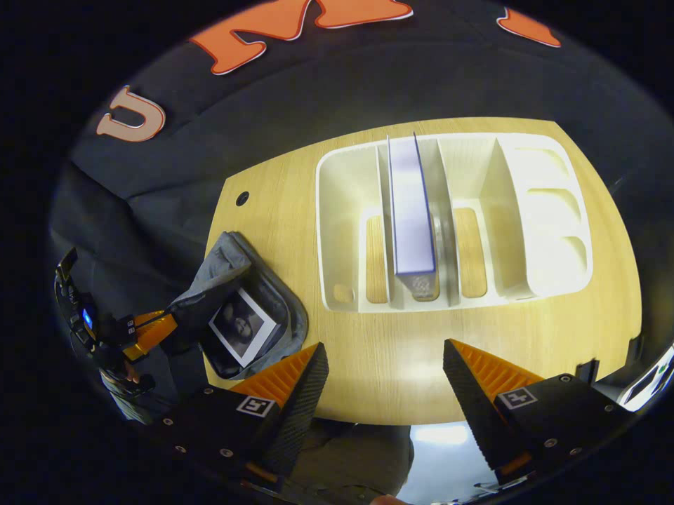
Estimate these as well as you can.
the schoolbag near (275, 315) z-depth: 426 mm
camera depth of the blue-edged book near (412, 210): 167 mm
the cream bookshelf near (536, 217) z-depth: 176 mm
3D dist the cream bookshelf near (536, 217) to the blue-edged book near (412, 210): 161 mm
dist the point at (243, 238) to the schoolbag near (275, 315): 267 mm
